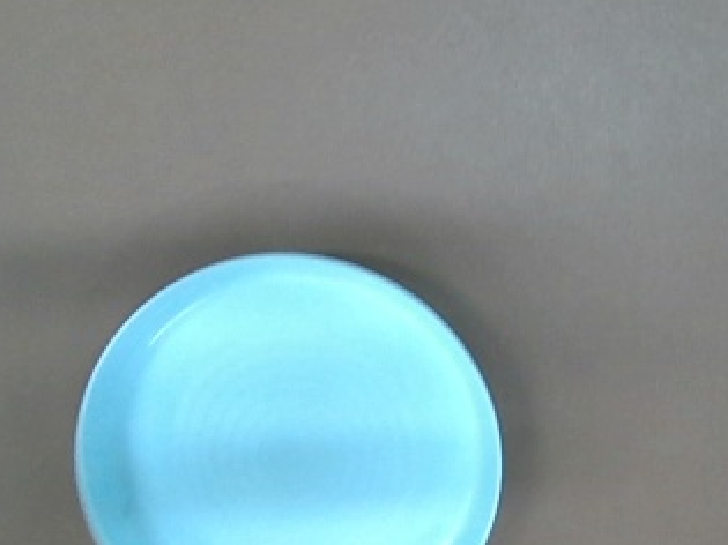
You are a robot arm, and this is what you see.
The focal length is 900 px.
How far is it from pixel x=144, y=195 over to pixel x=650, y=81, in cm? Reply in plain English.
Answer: The 3D distance between pixel x=144, y=195 and pixel x=650, y=81 comes to 21.8 centimetres.
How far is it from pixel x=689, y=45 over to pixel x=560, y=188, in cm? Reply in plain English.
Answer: The 3D distance between pixel x=689, y=45 and pixel x=560, y=188 comes to 7.8 centimetres.
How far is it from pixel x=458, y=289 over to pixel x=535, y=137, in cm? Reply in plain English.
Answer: The 3D distance between pixel x=458, y=289 and pixel x=535, y=137 comes to 7.2 centimetres.
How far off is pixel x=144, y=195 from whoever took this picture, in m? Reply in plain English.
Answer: Seen from the camera, pixel x=144, y=195 lies at a depth of 0.396 metres.
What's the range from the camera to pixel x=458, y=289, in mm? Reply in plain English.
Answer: The camera sees pixel x=458, y=289 at a depth of 388 millimetres.
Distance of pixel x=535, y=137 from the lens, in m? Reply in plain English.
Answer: The depth of pixel x=535, y=137 is 0.379 metres.
